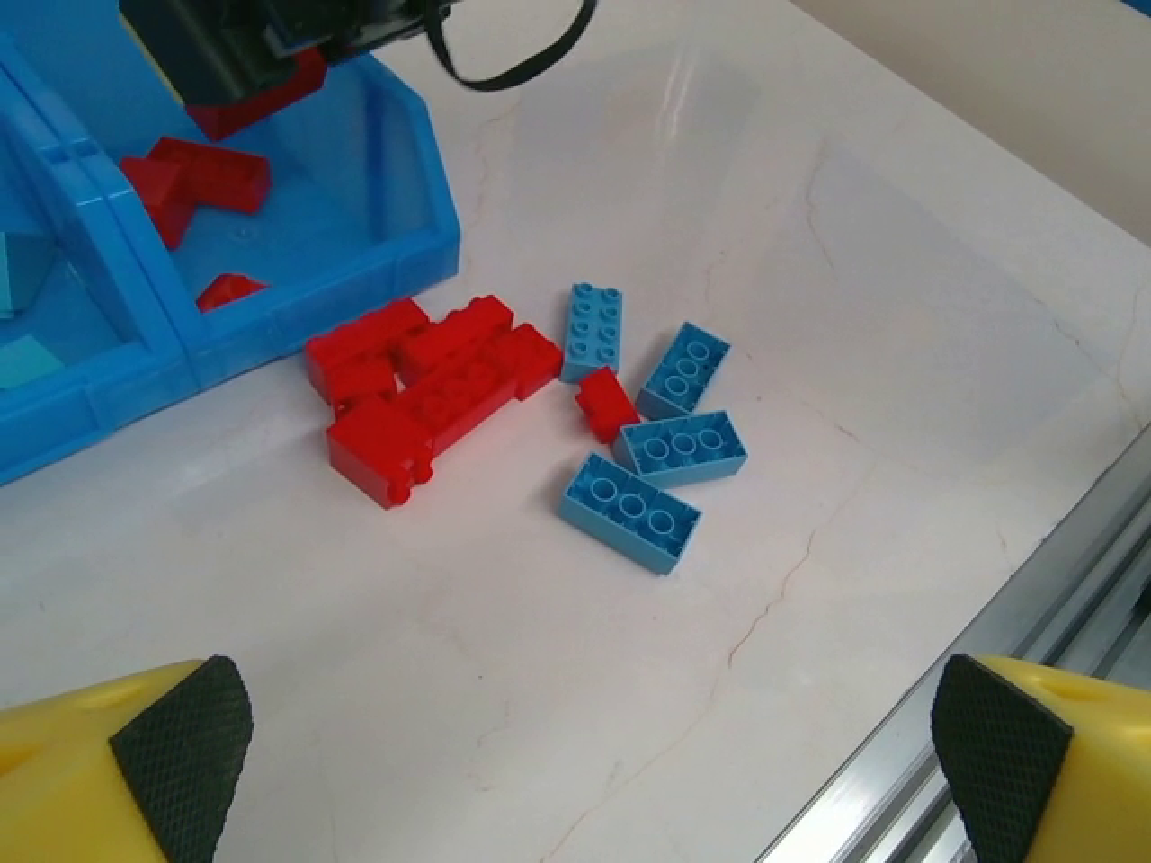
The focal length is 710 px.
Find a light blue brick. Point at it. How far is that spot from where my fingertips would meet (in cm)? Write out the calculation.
Where the fingertips would meet: pixel (588, 693), depth ≈ 9.4 cm
Light blue brick: pixel (677, 385), depth ≈ 40.0 cm
Forward = object depth − fingertip depth = 40.0 − 9.4 = 30.6 cm
Right of the fingertips ≈ 5.5 cm
Down from the fingertips ≈ -6.0 cm
Total distance = √(forward² + right² + down²) = √(30.6² + 5.5² + (-6.0)²) = 31.7 cm
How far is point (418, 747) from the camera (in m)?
0.287
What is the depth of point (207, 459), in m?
0.341
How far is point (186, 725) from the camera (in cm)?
8.2
